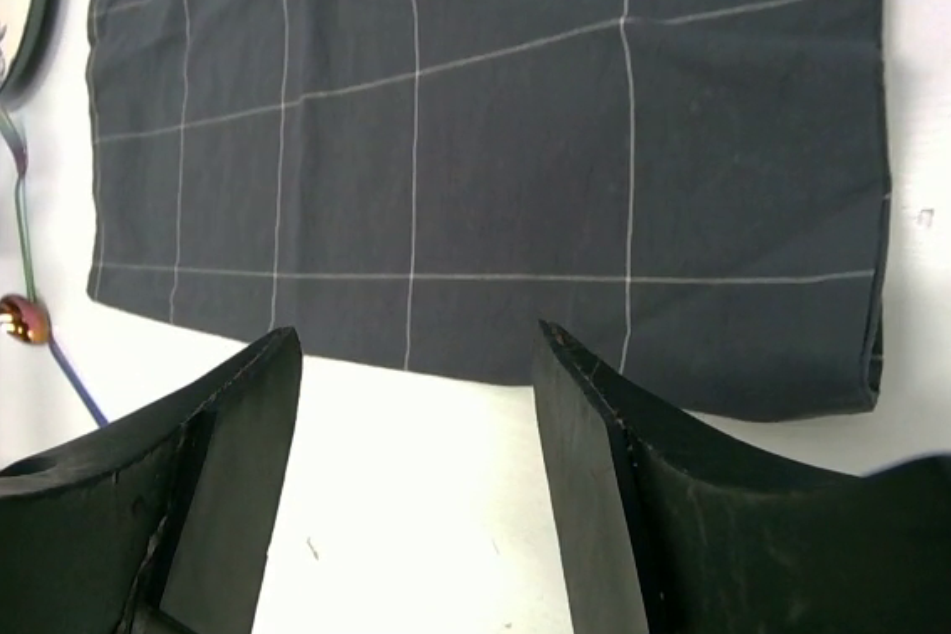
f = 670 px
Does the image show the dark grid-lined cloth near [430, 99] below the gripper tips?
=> No.
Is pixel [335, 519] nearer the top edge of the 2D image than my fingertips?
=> No.
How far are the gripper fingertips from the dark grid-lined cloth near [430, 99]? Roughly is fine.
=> Something like 16 cm.
